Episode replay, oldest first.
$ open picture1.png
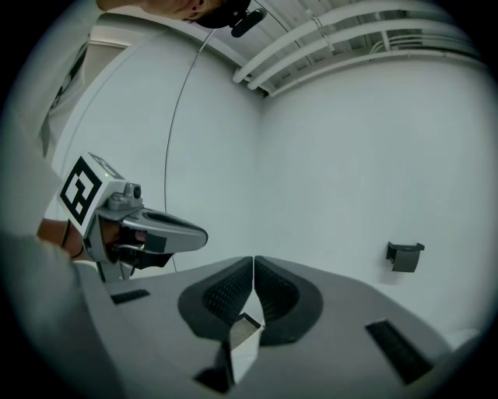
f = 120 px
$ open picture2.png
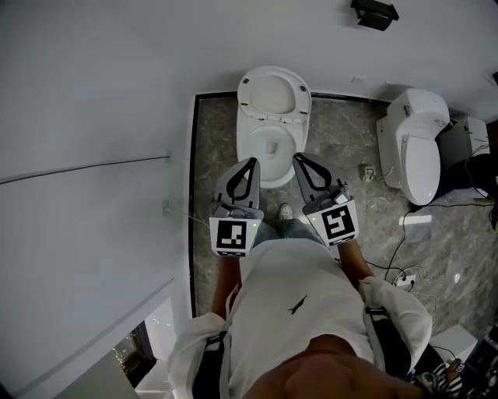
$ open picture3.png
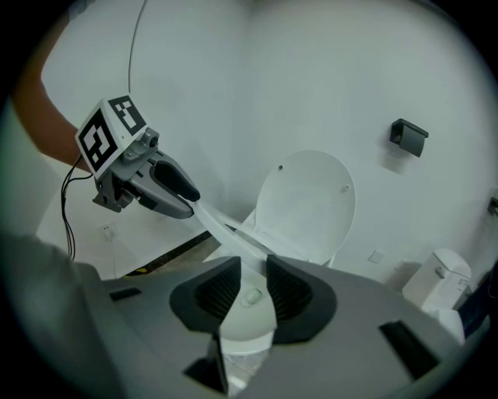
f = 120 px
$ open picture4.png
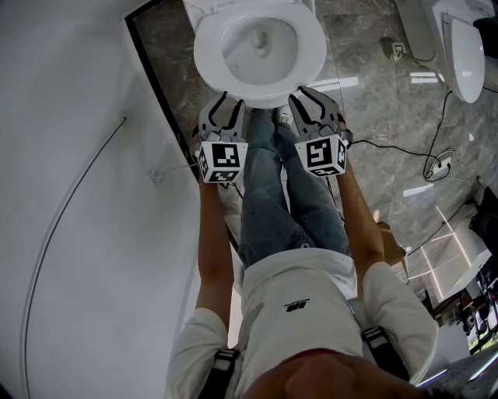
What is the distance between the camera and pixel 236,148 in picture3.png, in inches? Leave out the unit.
35.0

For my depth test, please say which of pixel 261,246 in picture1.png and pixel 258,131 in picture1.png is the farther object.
pixel 258,131 in picture1.png

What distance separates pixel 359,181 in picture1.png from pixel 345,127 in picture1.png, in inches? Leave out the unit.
15.4

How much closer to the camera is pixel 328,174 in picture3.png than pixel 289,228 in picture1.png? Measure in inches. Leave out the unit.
19.1

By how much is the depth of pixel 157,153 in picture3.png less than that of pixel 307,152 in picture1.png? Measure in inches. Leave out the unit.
25.1

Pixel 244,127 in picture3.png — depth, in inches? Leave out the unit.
31.1

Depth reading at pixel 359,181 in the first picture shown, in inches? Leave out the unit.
21.1

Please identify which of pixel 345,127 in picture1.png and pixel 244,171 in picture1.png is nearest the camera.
pixel 345,127 in picture1.png

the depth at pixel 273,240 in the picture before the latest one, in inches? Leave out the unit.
19.2

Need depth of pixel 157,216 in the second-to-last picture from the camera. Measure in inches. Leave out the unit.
22.9

